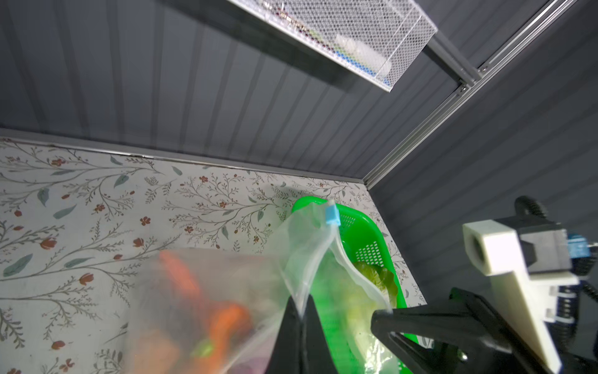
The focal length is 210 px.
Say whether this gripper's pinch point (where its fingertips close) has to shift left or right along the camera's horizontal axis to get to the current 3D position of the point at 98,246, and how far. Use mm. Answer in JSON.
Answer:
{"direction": "left", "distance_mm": 318}

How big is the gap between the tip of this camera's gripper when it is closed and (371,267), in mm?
427

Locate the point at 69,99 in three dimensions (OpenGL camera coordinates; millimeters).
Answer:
(-412, 147, -375)

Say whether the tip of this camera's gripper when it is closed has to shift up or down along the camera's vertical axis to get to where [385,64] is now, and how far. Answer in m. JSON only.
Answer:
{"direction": "up", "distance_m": 0.243}

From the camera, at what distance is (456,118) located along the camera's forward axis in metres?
0.653

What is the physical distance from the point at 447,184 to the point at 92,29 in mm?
876

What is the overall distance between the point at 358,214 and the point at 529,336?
41.4 cm

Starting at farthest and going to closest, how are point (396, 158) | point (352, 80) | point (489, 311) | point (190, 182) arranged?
point (396, 158), point (352, 80), point (190, 182), point (489, 311)

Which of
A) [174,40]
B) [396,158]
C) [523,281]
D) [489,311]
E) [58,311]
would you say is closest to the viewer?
[523,281]

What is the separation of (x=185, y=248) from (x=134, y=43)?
33.4 cm

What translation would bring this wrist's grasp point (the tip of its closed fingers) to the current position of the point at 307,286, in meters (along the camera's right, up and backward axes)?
(0.004, 0.011, 0.003)

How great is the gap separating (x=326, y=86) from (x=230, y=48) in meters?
0.225

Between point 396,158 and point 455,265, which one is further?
point 396,158

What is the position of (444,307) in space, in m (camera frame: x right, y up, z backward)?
(0.124, -0.096, -0.179)

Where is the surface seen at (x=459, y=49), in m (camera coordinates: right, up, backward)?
(0.401, 0.323, -0.523)

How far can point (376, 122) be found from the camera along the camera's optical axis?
2.128ft

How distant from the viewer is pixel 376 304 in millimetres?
194

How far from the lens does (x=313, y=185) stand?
685mm

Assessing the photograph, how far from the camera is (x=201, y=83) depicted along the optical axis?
1.368 feet

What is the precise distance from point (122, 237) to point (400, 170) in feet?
2.697

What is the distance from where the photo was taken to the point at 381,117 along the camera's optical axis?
635mm

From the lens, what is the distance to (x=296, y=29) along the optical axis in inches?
10.86

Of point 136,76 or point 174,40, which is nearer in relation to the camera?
point 174,40

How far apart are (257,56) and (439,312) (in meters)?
0.455

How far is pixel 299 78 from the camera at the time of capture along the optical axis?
18.44 inches

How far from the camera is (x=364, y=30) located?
33.4cm
